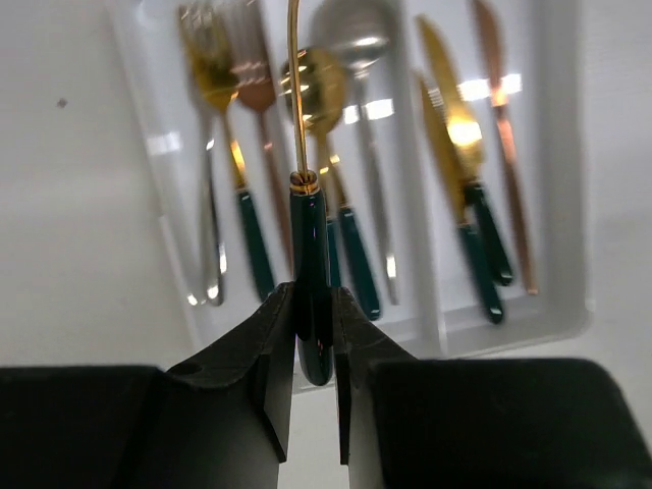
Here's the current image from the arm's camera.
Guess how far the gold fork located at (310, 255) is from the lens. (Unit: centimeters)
Looks like 11.8cm.
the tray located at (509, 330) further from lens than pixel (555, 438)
yes
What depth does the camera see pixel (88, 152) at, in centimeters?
It's roughly 25.8cm from the lens.
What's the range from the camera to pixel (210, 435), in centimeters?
Roughly 5.3cm.
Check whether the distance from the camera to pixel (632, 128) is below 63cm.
yes
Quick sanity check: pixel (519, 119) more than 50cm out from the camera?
no
